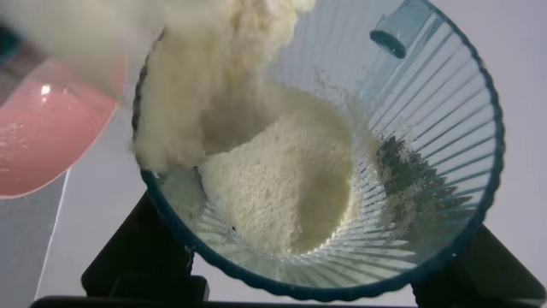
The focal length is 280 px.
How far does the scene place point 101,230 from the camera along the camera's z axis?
54.9cm

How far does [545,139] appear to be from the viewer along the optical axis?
536 millimetres

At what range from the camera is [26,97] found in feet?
0.80

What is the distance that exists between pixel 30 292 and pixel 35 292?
4.5 cm

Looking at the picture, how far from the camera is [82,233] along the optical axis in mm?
558

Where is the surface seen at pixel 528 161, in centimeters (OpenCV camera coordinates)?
(52.2, 0.8, 55.7)

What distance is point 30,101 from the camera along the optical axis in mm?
248

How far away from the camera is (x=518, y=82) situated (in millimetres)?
502

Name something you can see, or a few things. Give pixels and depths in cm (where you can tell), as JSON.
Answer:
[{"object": "cup", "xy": [342, 162]}, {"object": "pink bowl", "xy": [47, 137], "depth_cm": 26.1}]

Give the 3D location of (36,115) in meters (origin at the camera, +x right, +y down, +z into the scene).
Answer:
(-0.217, -0.038, 0.254)

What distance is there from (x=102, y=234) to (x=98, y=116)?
0.37 m

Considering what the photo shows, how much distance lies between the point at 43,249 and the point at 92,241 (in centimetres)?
10.0

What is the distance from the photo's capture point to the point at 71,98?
270 mm

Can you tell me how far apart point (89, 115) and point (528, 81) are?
0.70 metres

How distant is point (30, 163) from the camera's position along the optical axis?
0.24 m

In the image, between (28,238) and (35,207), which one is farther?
(28,238)

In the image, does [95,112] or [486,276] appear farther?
[95,112]

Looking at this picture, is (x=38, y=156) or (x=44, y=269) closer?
(x=38, y=156)
